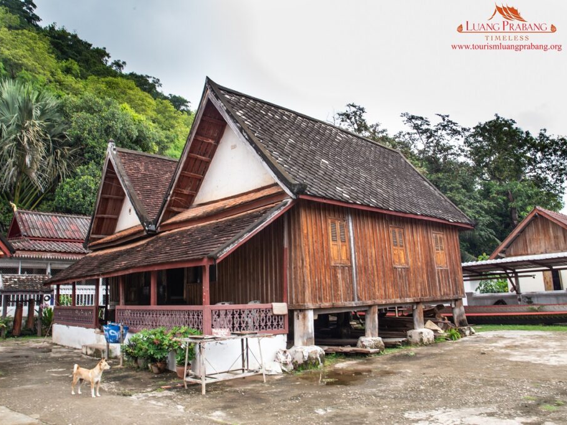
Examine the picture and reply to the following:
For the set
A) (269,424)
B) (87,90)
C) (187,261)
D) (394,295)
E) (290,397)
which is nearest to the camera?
(269,424)

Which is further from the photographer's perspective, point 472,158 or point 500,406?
point 472,158

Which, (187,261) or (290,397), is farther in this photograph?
(187,261)

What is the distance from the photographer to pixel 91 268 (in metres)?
15.2

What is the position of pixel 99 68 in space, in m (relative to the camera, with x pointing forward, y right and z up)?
(50.32, -19.27, 15.16)

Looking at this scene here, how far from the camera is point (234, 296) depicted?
12.8m

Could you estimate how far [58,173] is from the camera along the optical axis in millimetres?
34921

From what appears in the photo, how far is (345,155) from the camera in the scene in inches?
605

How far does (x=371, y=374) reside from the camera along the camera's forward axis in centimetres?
1000

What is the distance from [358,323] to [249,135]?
39.6 ft

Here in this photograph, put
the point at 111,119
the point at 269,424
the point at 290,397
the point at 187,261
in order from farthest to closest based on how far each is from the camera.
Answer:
the point at 111,119 > the point at 187,261 > the point at 290,397 > the point at 269,424

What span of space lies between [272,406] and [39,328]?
16.6 m

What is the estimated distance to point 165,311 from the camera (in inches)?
442

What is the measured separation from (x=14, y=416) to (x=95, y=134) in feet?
101

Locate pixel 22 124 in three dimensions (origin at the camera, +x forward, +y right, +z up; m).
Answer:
(32.54, -17.82, 6.03)

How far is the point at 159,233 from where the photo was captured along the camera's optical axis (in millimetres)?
15198

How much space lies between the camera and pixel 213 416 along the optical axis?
22.9 feet

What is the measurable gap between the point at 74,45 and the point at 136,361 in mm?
48582

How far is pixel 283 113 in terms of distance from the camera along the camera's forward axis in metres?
15.4

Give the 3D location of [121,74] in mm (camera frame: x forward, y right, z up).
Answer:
(54252, -18292, 15549)

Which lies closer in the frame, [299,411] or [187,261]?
[299,411]

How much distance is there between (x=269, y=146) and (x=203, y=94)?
249 cm

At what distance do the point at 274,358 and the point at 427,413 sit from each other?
445 cm
